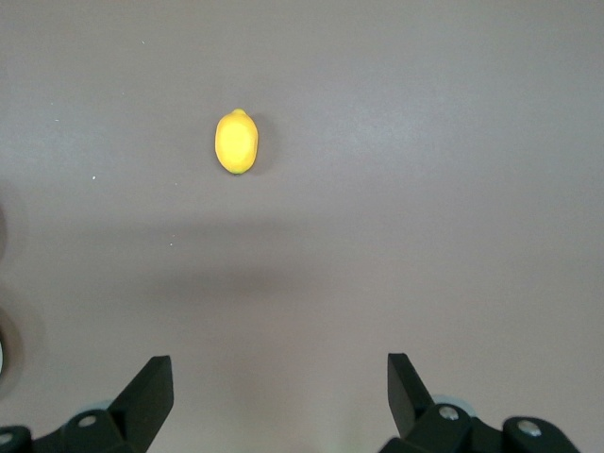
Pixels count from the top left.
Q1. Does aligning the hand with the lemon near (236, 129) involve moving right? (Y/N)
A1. N

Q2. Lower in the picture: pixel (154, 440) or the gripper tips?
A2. pixel (154, 440)

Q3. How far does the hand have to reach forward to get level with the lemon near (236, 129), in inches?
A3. 14.0 inches

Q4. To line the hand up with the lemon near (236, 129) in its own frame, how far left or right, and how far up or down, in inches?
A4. left by 3.1 inches; up by 6.1 inches

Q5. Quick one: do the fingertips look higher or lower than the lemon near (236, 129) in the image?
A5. lower

